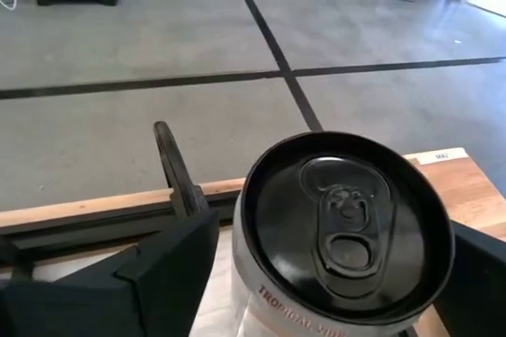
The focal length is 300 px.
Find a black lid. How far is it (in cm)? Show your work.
Location: (349, 234)
Opposite edges: (248, 178), (446, 277)
Span in the image = √((446 − 248)² + (277 − 178)²) = 221 px
Real span ≈ 5.4 cm
Depth = focal length × real span ÷ span in the image = 300 × 5.4 ÷ 221 = 7.3 cm
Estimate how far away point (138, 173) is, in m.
1.122
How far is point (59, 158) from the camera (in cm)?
110.3
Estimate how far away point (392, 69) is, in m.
1.844
